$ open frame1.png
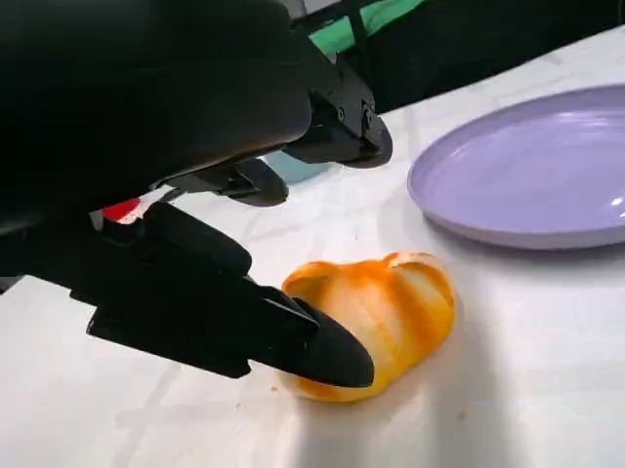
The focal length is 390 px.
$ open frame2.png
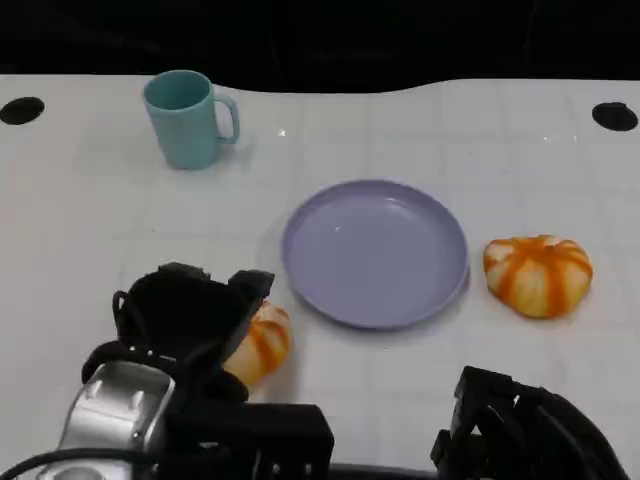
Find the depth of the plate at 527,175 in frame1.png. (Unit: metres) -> 0.283 m
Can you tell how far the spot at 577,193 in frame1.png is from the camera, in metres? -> 0.248 m
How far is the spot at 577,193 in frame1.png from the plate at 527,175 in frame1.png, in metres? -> 0.042 m
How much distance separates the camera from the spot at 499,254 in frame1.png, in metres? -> 0.233 m
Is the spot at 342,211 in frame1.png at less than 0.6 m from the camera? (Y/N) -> Y
